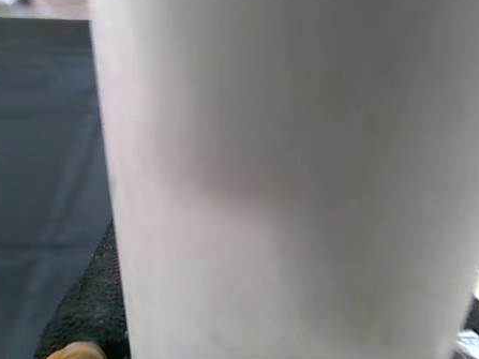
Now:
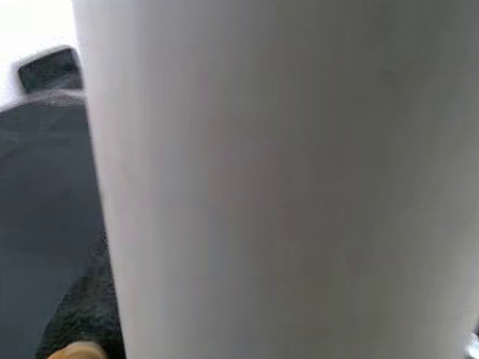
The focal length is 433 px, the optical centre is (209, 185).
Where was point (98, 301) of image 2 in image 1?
on the gripper
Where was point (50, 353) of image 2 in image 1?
on the gripper
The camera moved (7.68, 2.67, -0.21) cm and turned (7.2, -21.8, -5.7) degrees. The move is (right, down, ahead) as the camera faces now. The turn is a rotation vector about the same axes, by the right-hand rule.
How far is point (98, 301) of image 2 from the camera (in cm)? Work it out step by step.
Same point in image 1: it moves with the camera, so can't triangulate
Estimated depth ≈ 6.7 cm
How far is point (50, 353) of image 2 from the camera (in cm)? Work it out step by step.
Same point in image 1: it moves with the camera, so can't triangulate
Estimated depth ≈ 6.3 cm
